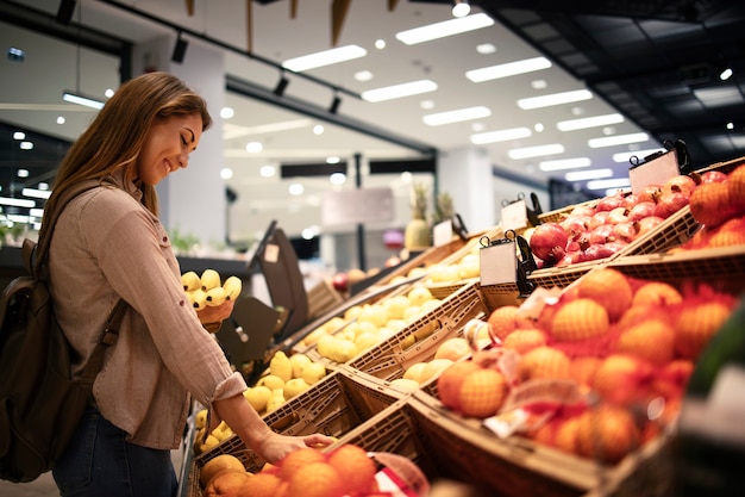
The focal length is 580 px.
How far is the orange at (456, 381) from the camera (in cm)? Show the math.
Edges: (470, 360), (446, 407)
Actual size ≈ 10.0 cm
Size in the image = sqrt((470 - 446)^2 + (407 - 360)^2) = 53 px
Distance = focal length * actual size / size in the image = 580 * 10.0 / 53 = 109.4 cm
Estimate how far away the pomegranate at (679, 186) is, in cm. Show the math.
Edges: (664, 184), (695, 186)
Actual size ≈ 9.5 cm
Size in the image = sqrt((695 - 664)^2 + (186 - 184)^2) = 31 px
Distance = focal length * actual size / size in the image = 580 * 9.5 / 31 = 177.7 cm
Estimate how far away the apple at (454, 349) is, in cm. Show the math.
Edges: (434, 359), (467, 342)
Actual size ≈ 12.0 cm
Size in the image = sqrt((467 - 434)^2 + (359 - 342)^2) = 37 px
Distance = focal length * actual size / size in the image = 580 * 12.0 / 37 = 188.1 cm
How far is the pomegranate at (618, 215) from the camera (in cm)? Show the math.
Edges: (605, 219), (627, 212)
Actual size ≈ 7.1 cm
Size in the image = sqrt((627 - 605)^2 + (219 - 212)^2) = 23 px
Distance = focal length * actual size / size in the image = 580 * 7.1 / 23 = 179.0 cm
